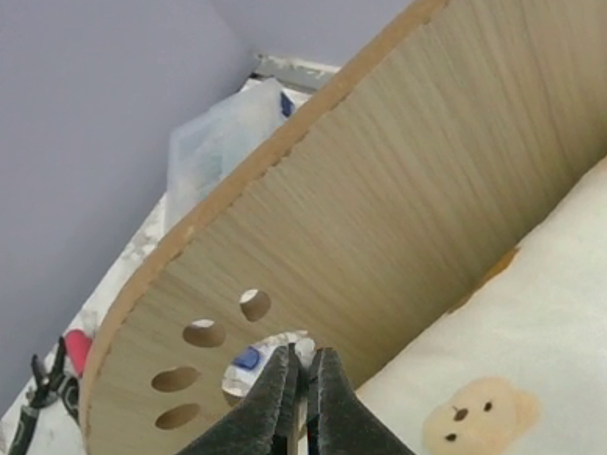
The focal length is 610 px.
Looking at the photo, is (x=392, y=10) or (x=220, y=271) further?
(x=392, y=10)

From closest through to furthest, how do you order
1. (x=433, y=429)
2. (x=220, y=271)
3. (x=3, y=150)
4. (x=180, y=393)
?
(x=433, y=429)
(x=220, y=271)
(x=180, y=393)
(x=3, y=150)

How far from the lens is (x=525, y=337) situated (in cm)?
19.4

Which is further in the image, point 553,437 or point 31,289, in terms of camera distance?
point 31,289

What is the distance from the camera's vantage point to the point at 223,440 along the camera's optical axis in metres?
0.087

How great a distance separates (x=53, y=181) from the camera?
654 mm

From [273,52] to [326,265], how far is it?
535 millimetres

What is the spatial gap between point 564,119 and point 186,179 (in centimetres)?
41.6

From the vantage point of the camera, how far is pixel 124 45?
2.178 feet

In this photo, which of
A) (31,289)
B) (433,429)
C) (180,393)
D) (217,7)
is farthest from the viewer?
(217,7)

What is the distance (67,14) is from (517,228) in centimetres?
51.2

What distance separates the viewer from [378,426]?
90 millimetres

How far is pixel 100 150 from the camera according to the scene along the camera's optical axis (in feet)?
2.223

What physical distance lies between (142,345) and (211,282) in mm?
34

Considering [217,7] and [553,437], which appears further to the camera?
[217,7]

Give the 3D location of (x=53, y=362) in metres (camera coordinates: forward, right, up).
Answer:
(0.641, -0.261, -0.142)

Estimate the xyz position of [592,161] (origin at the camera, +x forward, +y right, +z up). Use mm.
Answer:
(279, 134, 31)

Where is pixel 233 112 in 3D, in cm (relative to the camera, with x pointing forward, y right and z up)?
(62.0, -6.9, 11.2)

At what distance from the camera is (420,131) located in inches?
8.86

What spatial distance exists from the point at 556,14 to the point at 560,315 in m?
0.111

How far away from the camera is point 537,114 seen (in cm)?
24.8

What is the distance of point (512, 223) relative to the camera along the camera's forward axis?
0.915 ft

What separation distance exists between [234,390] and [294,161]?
104 millimetres
